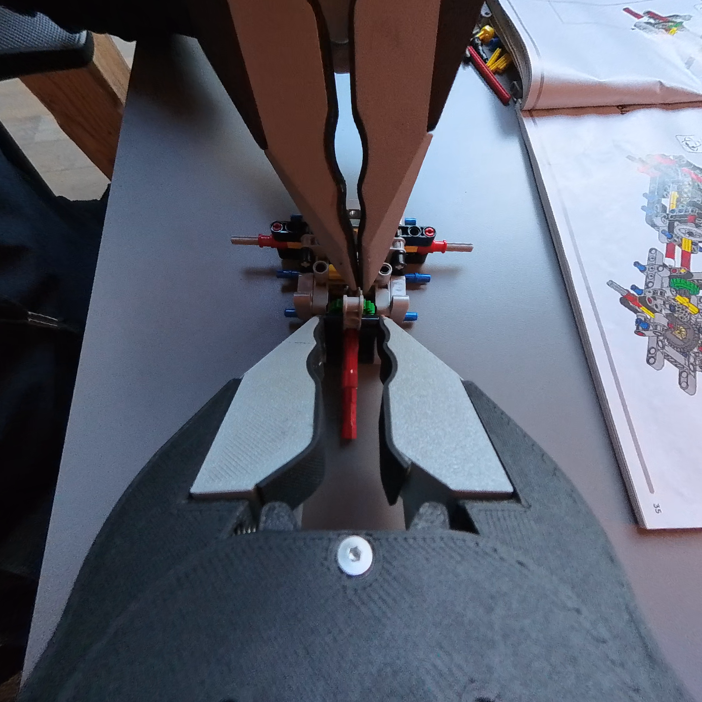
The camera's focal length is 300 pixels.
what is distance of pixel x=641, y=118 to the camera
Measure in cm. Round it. Approximately 20 cm
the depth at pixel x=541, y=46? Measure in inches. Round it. Approximately 8 in
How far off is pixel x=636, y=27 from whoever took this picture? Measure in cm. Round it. Approximately 23 cm
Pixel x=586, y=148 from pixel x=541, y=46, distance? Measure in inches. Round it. Approximately 3 in
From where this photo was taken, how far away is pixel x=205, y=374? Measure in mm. Approximately 163 mm
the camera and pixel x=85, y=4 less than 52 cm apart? Yes
